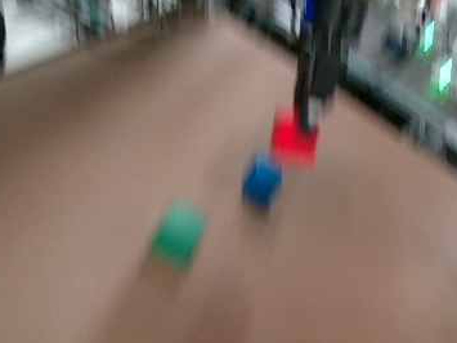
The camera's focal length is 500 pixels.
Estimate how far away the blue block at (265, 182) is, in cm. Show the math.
Real span ≈ 5.4 cm
Endpoints: (248, 174), (278, 189)
Apparent span = sqrt((278 - 248)^2 + (189 - 174)^2) = 34 px
Depth = focal length * real span / apparent span = 500 * 5.4 / 34 = 79.4 cm
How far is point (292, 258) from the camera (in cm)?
75.5
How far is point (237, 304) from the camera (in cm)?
62.1
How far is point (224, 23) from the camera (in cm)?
138.0
